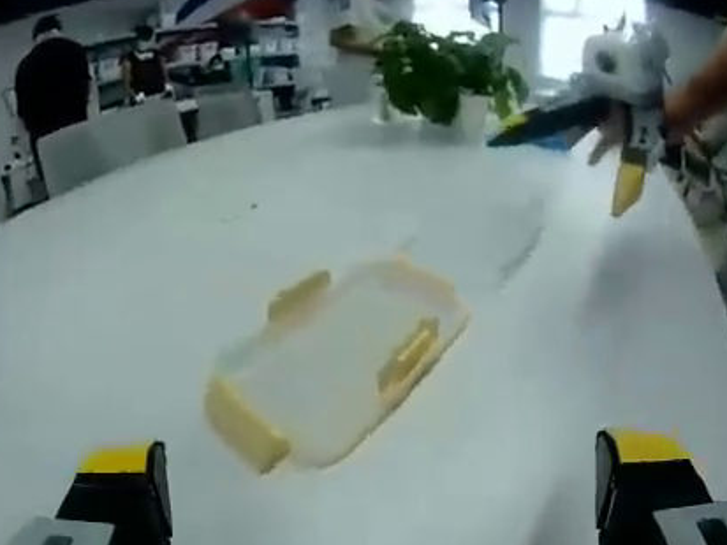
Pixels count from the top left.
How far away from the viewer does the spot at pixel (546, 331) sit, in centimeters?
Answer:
Roughly 25.8 centimeters from the viewpoint.
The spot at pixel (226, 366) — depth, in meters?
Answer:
About 0.237 meters from the camera.
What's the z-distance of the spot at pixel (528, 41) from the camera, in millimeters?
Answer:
About 3924 millimeters from the camera.
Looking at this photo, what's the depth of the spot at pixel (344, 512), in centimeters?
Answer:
Its depth is about 15.3 centimeters.
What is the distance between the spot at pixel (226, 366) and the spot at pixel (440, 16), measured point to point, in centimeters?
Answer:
Close to 596.3 centimeters.
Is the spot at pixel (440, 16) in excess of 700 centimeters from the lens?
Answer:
No
